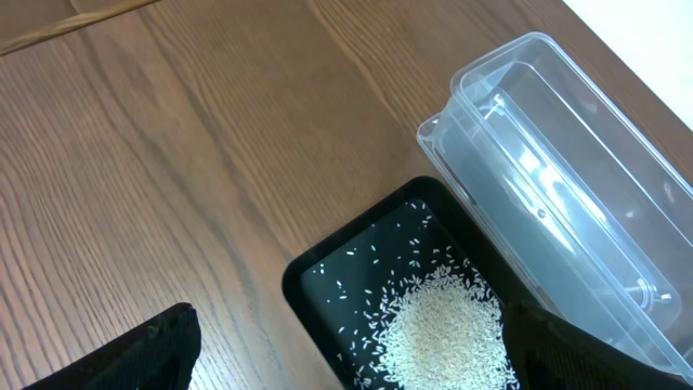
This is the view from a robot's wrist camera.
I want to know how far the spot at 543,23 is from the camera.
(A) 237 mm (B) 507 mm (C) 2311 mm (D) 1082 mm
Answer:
B
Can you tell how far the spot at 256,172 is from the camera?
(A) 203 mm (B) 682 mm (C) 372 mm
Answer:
C
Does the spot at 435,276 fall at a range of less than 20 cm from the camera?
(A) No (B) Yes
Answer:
A
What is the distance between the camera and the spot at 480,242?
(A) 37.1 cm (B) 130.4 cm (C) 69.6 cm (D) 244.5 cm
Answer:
A
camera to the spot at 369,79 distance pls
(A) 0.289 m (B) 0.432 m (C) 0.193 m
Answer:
B
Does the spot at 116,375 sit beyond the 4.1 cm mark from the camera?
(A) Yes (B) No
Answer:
A
